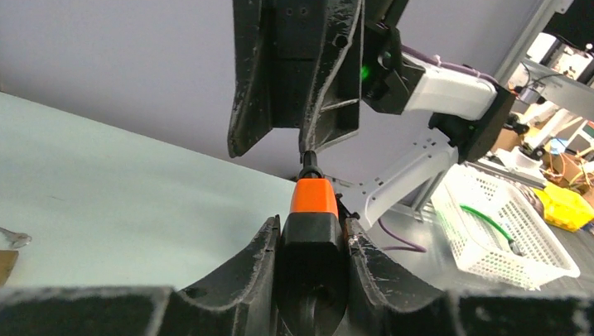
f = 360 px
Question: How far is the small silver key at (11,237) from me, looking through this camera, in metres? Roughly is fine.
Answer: 0.52 metres.

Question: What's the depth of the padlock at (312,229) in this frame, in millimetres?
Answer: 109 millimetres.

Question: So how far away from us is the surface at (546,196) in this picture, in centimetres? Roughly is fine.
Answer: 282 centimetres.

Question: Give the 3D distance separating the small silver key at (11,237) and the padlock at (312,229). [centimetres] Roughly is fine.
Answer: 58 centimetres.

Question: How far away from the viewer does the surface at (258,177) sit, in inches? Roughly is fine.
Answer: 32 inches.

